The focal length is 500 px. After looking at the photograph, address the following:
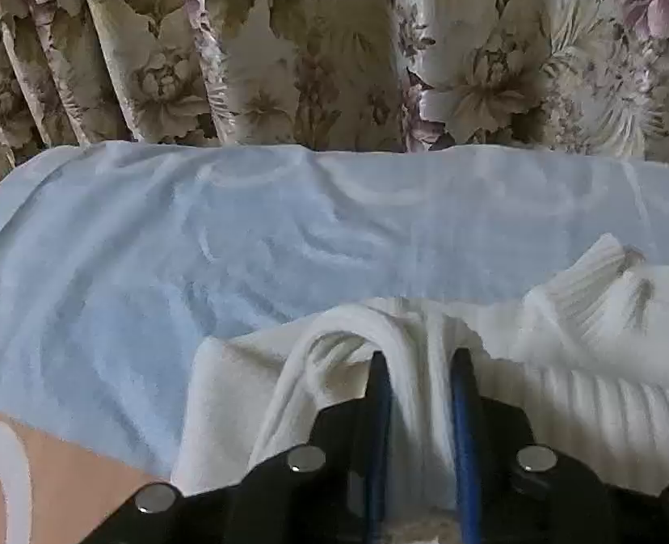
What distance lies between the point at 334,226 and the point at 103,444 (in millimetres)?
169

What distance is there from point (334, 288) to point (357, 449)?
6.49 inches

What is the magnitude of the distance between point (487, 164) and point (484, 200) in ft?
0.128

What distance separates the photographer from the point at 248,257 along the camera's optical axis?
0.272 metres

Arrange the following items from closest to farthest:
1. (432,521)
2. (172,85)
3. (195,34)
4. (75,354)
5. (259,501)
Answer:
1. (259,501)
2. (432,521)
3. (75,354)
4. (195,34)
5. (172,85)

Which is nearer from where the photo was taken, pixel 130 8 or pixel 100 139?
pixel 130 8

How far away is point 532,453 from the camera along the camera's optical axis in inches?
2.94

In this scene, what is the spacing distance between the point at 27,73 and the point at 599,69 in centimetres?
69.8

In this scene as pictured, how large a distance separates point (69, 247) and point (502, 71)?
0.450 metres

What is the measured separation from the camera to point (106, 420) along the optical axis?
8.29 inches

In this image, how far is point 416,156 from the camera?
0.314 meters

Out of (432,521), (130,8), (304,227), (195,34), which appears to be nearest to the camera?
(432,521)

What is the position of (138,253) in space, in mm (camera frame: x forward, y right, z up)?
(285, -120, 9)

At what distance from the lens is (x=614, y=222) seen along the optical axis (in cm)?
24.6

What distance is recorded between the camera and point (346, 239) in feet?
0.888

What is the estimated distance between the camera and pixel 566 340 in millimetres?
190

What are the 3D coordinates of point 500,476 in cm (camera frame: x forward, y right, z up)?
(7.4, 2.6, -3.4)

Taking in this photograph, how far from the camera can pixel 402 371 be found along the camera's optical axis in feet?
0.390

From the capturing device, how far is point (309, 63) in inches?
20.29

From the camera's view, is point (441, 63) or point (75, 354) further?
point (441, 63)

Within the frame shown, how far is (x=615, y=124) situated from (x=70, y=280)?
19.21 inches

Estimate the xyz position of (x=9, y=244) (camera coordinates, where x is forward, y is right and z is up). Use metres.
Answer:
(0.307, -0.240, 0.014)

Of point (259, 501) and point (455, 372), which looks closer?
point (259, 501)
